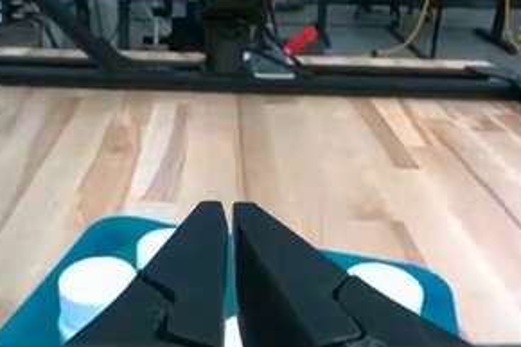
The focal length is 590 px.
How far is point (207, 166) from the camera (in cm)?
54.2
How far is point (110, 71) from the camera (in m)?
0.747
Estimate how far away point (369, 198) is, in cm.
48.8
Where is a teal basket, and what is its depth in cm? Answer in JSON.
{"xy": [27, 333], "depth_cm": 25.4}
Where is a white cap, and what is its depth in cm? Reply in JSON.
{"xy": [99, 277], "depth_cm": 26.8}
